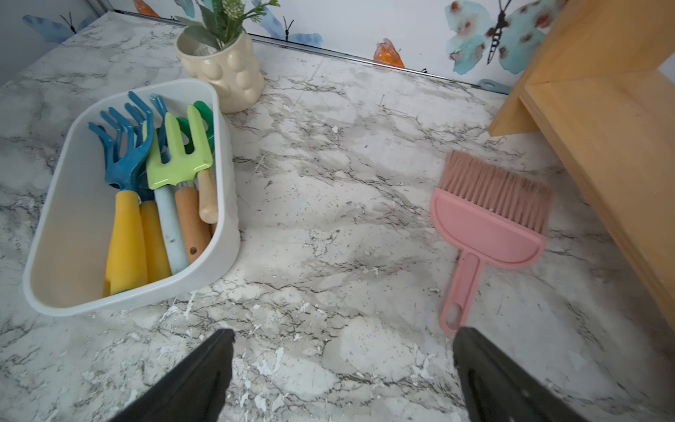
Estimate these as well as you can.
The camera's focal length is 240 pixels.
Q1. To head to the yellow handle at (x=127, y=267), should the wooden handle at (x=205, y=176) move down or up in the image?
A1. down

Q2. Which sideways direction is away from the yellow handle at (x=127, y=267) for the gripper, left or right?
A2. right

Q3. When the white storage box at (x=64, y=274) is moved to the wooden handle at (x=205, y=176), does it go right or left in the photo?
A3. right

